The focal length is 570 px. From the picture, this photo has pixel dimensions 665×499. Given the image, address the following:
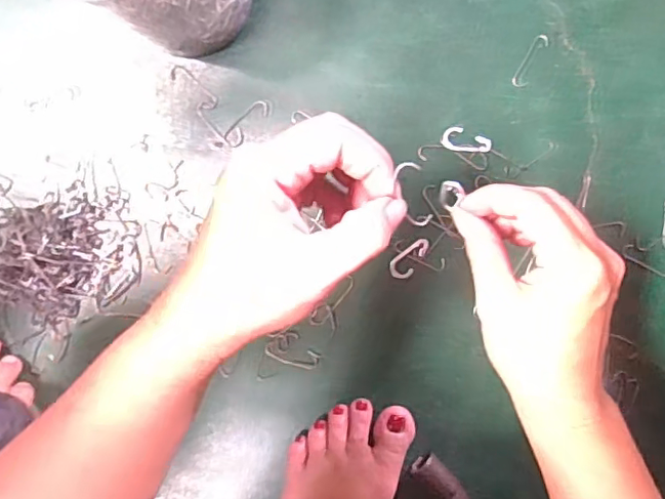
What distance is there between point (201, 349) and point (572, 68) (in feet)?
1.09

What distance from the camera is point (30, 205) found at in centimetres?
49.3

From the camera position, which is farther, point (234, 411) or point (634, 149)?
point (234, 411)

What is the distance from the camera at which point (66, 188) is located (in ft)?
1.60

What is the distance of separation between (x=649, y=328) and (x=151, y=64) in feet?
1.44

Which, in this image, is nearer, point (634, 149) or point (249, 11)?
point (634, 149)

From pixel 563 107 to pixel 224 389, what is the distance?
0.34m

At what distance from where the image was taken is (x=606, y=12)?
0.40 m

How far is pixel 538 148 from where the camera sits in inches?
16.33

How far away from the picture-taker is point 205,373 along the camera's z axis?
0.26 metres

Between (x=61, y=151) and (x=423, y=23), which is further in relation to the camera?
(x=61, y=151)

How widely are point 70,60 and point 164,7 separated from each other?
0.10 metres

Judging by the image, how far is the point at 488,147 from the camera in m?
0.42

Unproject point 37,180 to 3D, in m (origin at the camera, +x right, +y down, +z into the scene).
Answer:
(-0.222, -0.053, 0.493)

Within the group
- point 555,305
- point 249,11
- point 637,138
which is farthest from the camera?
point 249,11

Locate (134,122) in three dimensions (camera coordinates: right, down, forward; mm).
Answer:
(-145, -97, 473)

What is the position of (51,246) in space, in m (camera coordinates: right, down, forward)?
(-0.205, -0.002, 0.478)

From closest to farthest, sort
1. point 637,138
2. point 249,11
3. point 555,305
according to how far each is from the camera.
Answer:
point 555,305 < point 637,138 < point 249,11

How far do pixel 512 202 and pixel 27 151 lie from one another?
396mm

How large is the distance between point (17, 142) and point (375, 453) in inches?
14.45

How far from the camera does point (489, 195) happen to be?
268 millimetres

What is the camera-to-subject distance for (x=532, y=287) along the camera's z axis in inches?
9.81

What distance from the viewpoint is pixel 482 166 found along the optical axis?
420mm
